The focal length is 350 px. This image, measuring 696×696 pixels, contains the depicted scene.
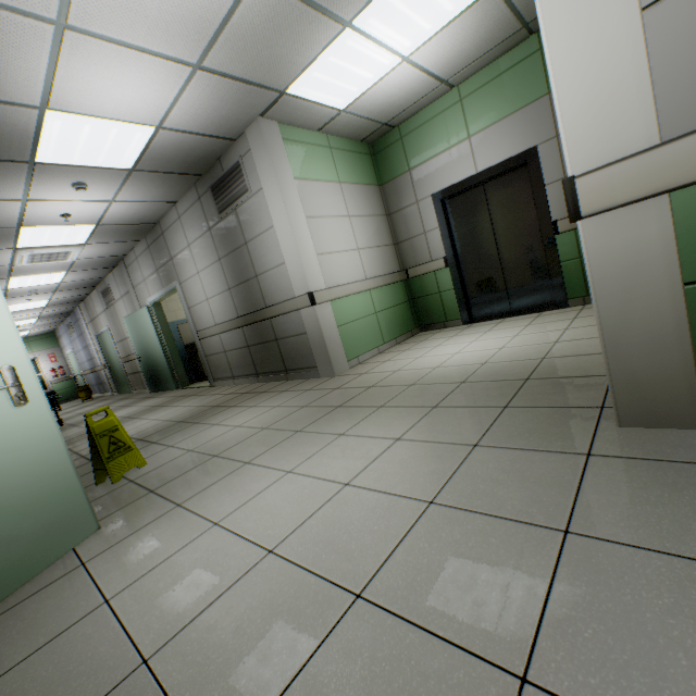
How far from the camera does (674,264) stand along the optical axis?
4.44ft

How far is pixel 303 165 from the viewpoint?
183 inches

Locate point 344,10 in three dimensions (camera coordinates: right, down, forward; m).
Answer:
(-0.03, -2.90, 2.98)

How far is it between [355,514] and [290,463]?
84 cm

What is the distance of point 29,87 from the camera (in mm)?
2846

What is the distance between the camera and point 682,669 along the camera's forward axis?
720 millimetres

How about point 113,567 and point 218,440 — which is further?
point 218,440

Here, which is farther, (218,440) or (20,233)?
(20,233)

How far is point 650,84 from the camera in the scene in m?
1.26

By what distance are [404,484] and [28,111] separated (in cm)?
438

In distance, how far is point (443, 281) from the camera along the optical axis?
5715 mm

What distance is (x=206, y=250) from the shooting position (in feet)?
19.0

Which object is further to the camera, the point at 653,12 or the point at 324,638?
the point at 653,12

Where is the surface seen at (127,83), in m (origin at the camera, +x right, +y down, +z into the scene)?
(-1.96, -2.35, 3.09)

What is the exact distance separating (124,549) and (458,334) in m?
4.42

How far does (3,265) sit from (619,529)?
9276 millimetres

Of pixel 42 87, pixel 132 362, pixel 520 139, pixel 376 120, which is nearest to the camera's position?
pixel 42 87

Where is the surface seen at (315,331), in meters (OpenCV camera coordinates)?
(-0.42, -0.22, 4.57)

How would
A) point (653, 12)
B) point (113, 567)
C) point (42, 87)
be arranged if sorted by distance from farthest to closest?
point (42, 87) > point (113, 567) > point (653, 12)

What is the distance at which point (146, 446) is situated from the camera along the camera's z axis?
382cm

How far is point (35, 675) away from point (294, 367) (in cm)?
406

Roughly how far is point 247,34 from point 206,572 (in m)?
3.89

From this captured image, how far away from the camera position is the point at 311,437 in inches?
104
